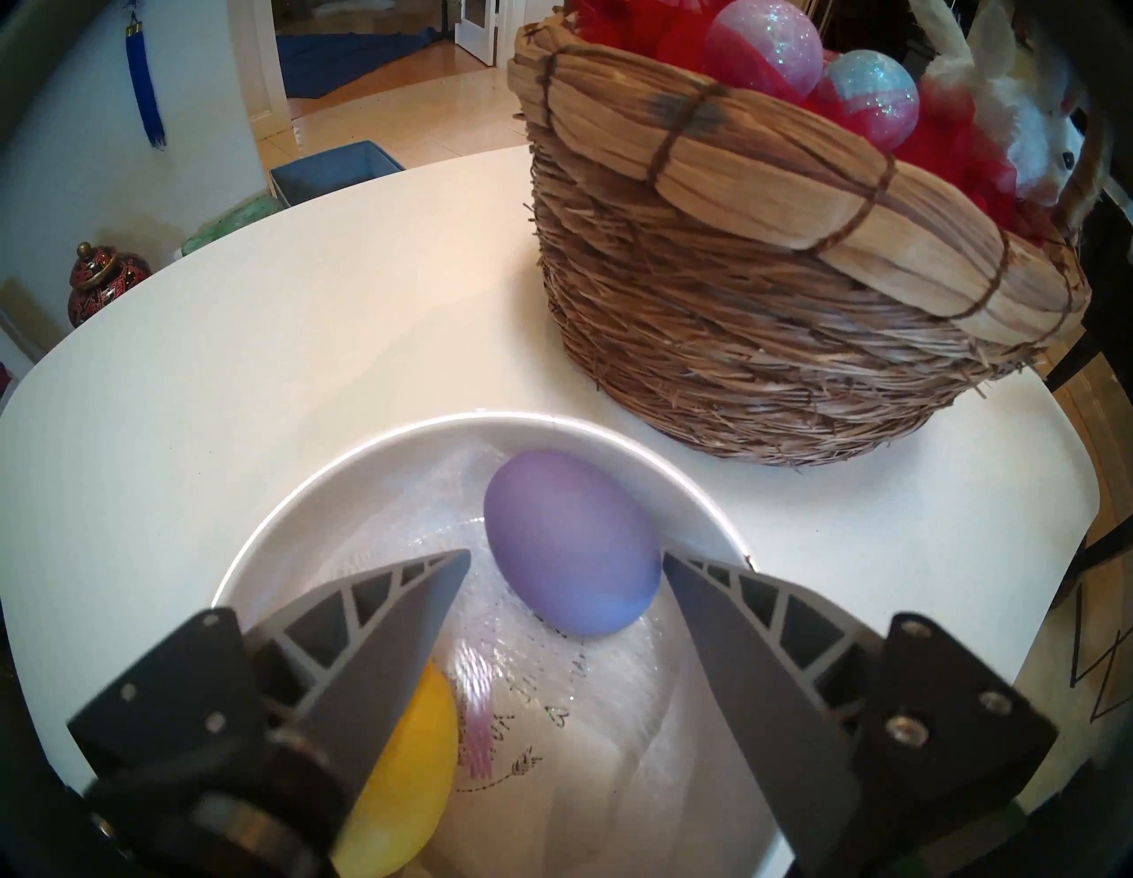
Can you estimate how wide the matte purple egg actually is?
2.1 in

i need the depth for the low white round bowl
4.3 in

